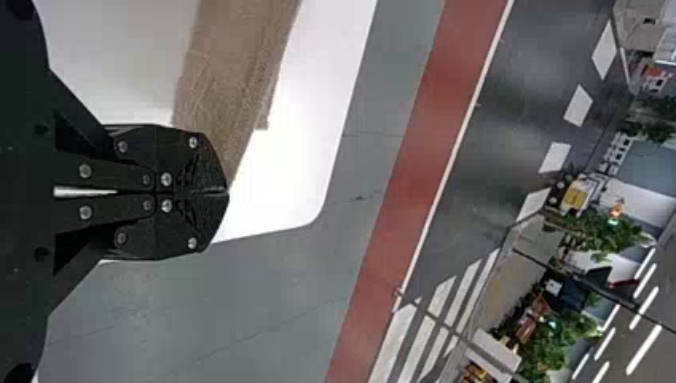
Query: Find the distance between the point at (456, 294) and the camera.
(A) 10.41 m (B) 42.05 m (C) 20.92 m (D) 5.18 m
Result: (D)
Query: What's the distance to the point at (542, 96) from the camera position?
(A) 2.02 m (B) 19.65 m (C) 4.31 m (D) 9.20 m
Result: (C)
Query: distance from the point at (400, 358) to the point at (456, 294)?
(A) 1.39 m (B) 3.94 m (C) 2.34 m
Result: (A)
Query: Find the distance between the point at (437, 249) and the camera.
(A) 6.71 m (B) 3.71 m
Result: (B)
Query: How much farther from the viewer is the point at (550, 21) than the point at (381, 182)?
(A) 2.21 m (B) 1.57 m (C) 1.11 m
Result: (C)
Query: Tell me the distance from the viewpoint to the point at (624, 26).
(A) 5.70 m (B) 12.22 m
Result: (A)
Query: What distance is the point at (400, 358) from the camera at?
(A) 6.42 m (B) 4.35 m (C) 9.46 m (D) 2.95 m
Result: (B)
